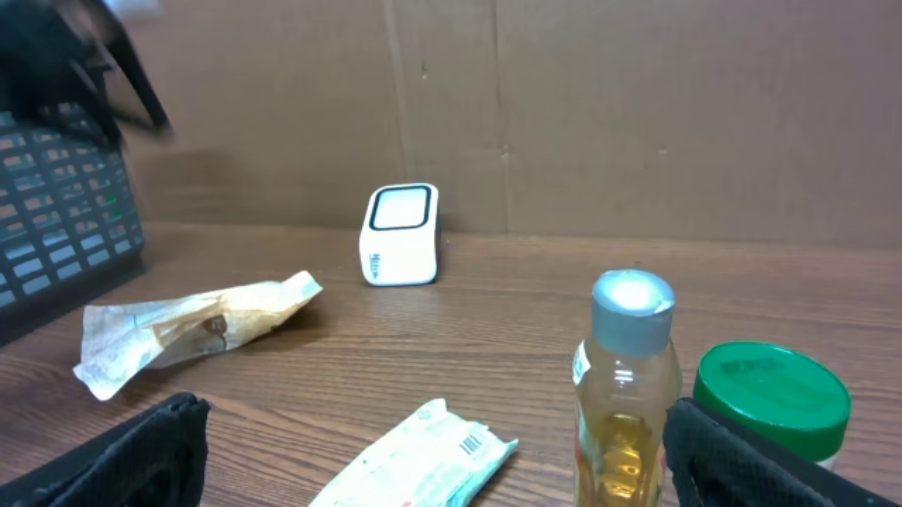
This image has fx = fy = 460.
Q1. Can you estimate how wide the white barcode scanner actually is in mm? Just the number.
A1. 92

Q2. How far away does the green-lidded jar sit from the point where this was shot in mm? Just the number.
A2. 230

Q3. Can you measure the yellow bottle at (627, 379) to the white barcode scanner at (402, 227) in mm? Just the number.
A3. 385

